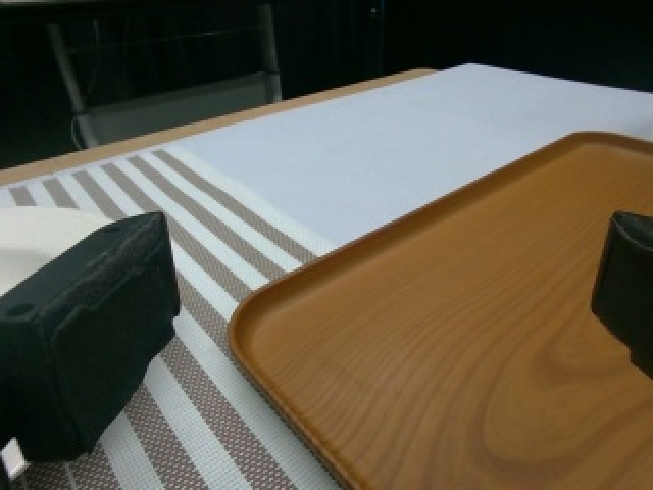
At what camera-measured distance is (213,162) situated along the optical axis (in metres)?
0.400

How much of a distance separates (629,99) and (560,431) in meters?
0.517

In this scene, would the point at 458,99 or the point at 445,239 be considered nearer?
the point at 445,239

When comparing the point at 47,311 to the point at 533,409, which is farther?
the point at 533,409

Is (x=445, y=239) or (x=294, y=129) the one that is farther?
(x=294, y=129)

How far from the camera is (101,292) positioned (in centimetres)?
6.8

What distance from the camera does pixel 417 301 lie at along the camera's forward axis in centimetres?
22.6

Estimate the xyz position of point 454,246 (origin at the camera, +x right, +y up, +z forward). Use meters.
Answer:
(0.078, -0.001, 0.266)

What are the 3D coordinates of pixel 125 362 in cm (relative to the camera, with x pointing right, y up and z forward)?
(-3.1, -1.8, 7.1)

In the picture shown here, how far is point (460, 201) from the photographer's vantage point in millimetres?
302

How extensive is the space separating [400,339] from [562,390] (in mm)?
70

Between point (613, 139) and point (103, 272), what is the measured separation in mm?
438

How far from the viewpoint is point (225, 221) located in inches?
12.25

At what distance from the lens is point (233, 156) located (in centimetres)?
41.1

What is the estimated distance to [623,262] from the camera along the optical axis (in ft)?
0.260

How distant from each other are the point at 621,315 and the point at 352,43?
164.0cm

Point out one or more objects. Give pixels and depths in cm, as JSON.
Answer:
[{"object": "tray", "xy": [494, 315], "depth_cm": 21.4}]

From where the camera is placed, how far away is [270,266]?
264 mm
